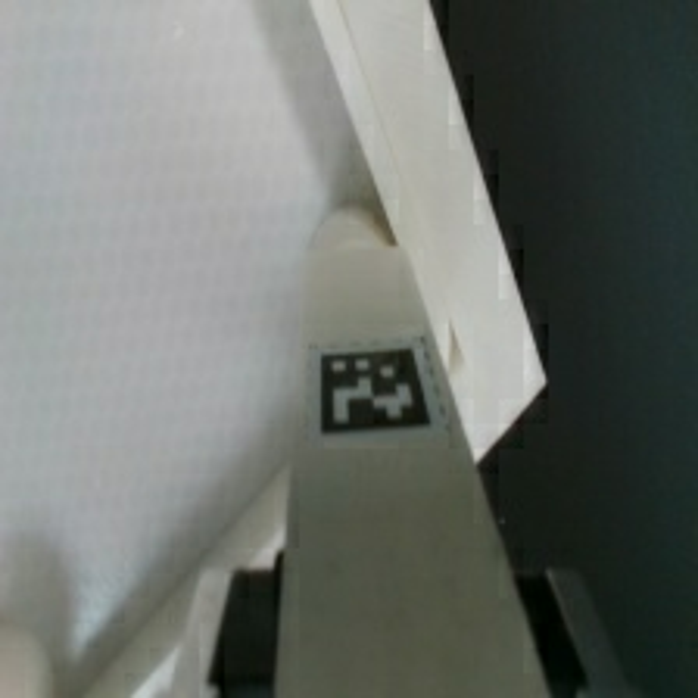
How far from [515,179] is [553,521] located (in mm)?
86

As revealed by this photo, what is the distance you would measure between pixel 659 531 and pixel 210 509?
190mm

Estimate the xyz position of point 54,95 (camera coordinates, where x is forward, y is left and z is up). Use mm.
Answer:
(157, 95, 45)

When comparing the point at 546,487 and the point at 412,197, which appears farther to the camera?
the point at 546,487

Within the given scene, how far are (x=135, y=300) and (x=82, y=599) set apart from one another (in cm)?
7.5

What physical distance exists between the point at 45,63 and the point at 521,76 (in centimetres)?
15.6

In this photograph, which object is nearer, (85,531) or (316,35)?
(316,35)

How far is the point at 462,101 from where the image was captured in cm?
17.1

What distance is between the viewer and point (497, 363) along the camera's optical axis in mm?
163

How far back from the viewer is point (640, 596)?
0.723 ft

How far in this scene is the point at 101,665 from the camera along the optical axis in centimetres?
20.0

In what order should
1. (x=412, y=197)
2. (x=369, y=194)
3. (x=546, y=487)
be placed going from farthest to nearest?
(x=546, y=487)
(x=369, y=194)
(x=412, y=197)

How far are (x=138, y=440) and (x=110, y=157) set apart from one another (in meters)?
0.06

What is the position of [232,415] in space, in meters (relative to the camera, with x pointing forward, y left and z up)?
(0.184, 0.046, -0.015)

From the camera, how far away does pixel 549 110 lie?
0.17 m

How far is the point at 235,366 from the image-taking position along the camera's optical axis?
0.18m

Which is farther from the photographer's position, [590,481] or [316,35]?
[590,481]

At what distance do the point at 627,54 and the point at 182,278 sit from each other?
16.2 cm

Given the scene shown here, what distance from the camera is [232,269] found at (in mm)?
173

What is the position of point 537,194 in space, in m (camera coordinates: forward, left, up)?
(0.180, -0.067, 0.031)

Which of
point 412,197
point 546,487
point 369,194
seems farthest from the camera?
point 546,487

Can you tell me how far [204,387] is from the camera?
181 mm

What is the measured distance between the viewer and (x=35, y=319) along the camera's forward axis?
17.1 cm
